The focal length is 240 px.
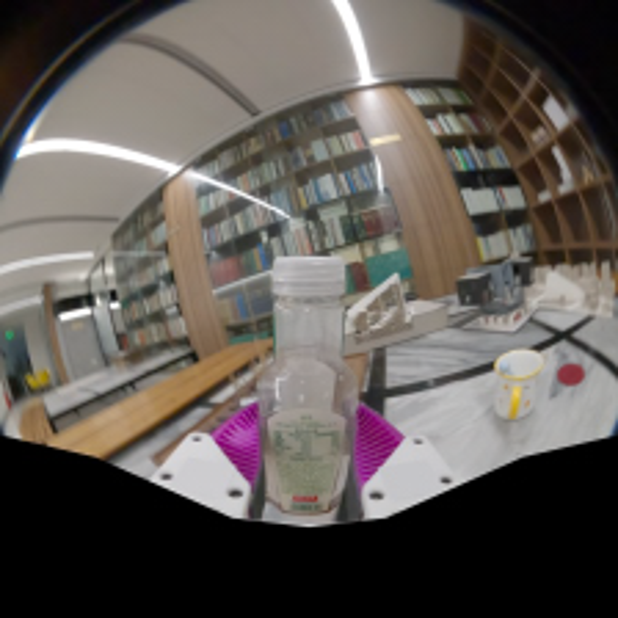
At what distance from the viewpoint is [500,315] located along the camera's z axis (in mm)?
640

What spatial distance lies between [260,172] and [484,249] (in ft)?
8.536

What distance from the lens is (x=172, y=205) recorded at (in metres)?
2.899

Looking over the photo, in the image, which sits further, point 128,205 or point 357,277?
point 128,205

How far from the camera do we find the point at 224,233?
271.7cm

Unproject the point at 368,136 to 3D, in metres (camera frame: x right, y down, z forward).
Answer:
(0.633, -1.845, 2.048)

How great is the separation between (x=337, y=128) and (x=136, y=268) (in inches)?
149.38

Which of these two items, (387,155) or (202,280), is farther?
(202,280)

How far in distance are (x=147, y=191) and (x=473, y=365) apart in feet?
14.710

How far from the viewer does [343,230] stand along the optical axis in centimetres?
231.9

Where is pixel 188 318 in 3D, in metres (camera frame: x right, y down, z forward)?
(-1.690, 0.147, 3.092)

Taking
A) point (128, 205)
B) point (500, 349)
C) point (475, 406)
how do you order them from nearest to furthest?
point (475, 406)
point (500, 349)
point (128, 205)

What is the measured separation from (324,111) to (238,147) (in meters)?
1.163

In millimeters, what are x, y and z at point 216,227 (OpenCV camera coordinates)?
(-1157, -1004, 2738)

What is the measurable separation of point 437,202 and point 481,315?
5.685 feet

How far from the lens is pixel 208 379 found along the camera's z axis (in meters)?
1.282

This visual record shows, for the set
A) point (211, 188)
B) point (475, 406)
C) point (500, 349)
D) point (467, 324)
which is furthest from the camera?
point (211, 188)

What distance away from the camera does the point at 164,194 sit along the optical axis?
2.929 m

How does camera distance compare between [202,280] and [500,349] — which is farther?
[202,280]

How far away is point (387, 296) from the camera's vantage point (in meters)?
0.970

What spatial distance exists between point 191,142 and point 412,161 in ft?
9.049

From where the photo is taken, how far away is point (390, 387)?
55.2 cm

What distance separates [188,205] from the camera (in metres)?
2.811
